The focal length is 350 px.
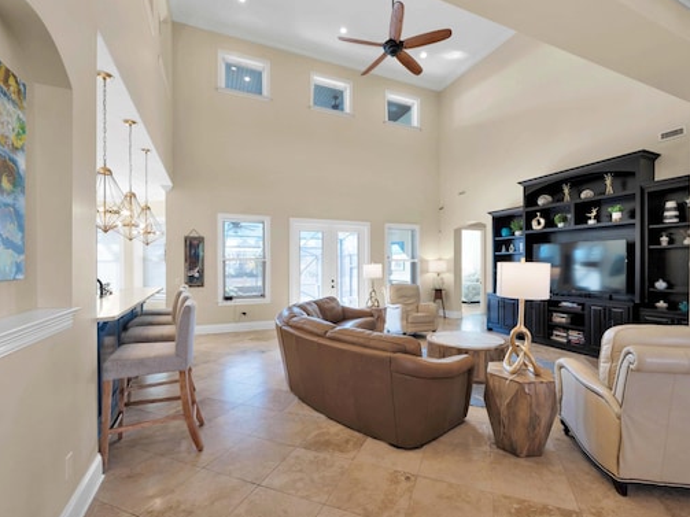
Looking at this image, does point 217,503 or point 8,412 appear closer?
point 8,412

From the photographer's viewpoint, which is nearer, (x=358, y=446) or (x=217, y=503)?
(x=217, y=503)

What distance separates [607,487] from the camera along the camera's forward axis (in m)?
1.97

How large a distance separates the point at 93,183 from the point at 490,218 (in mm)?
6823

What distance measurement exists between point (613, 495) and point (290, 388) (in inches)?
106

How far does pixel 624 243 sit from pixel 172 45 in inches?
317

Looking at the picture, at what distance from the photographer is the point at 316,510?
1.85 m

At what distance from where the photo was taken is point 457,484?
2031 mm

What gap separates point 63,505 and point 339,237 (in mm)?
6483

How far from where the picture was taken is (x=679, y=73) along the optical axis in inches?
86.7

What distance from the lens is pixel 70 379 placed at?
6.01 feet

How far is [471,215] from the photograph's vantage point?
777cm

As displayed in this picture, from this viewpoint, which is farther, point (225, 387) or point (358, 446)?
point (225, 387)

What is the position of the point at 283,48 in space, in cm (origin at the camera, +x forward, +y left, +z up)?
(737, 124, 432)

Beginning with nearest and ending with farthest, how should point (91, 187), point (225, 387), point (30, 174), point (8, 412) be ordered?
point (8, 412), point (30, 174), point (91, 187), point (225, 387)

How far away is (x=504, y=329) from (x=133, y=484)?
18.9 ft

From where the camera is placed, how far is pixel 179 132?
6.61 m

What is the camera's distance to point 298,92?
7533 mm

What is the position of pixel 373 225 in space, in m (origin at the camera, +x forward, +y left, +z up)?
(8.11, -0.70, 0.76)

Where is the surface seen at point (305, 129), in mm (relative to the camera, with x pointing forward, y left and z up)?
(7569, 822, 2746)

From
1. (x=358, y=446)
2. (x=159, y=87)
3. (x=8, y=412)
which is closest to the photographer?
(x=8, y=412)

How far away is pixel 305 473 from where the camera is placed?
219cm

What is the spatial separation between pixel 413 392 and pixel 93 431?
2.01 metres
